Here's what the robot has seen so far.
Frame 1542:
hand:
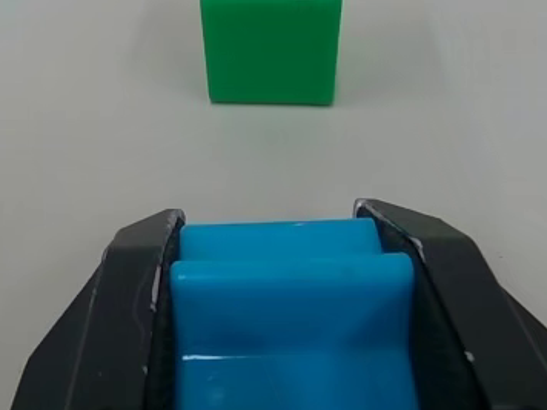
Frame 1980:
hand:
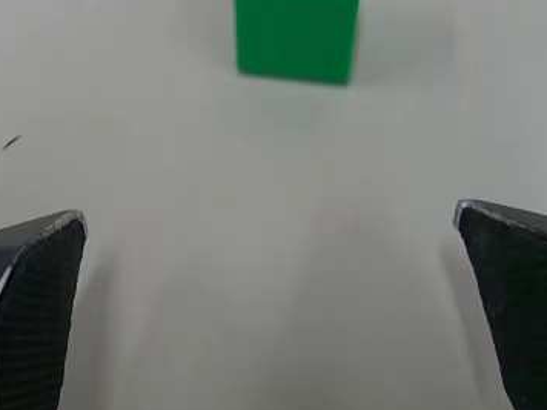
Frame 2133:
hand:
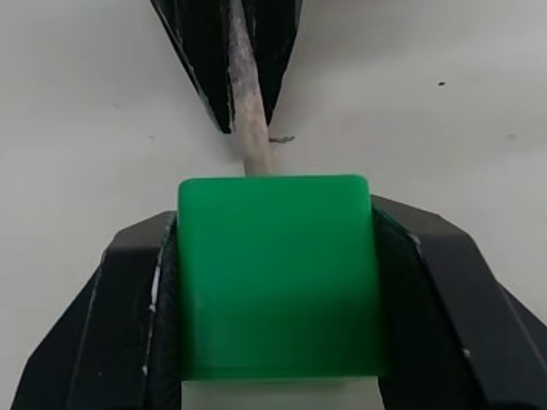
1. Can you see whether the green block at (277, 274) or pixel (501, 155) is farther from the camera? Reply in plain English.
Pixel (501, 155) is deeper.
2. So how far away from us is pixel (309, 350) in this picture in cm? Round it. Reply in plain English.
It's 8 cm away.
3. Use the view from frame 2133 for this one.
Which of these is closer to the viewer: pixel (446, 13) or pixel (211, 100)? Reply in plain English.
The nearer one is pixel (211, 100).
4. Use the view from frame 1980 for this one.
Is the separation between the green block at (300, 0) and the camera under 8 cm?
No
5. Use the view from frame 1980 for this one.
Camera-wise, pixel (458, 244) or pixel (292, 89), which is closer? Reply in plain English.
I'd say pixel (458, 244).
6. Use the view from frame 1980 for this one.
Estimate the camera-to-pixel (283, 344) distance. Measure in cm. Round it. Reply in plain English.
Somewhere near 11 cm.
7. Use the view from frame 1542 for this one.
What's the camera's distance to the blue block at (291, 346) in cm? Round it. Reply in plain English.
Approximately 7 cm.
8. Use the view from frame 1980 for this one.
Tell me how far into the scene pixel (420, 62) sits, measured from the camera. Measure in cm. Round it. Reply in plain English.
About 16 cm from the camera.
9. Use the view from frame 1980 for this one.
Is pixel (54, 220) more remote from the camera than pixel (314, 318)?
No
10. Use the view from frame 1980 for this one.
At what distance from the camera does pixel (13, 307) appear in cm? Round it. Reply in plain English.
Close to 7 cm.
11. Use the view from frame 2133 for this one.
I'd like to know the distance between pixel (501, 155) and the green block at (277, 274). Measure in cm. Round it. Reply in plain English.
Somewhere around 6 cm.
